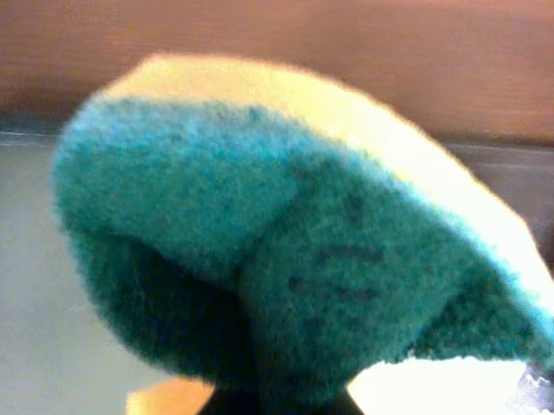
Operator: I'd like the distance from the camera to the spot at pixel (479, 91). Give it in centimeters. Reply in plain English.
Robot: Roughly 32.3 centimeters from the viewpoint.
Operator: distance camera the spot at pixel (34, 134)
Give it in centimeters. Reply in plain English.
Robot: It's 25.2 centimeters away.
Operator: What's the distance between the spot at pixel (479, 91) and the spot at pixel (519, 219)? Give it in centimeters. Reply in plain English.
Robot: Approximately 11.7 centimeters.
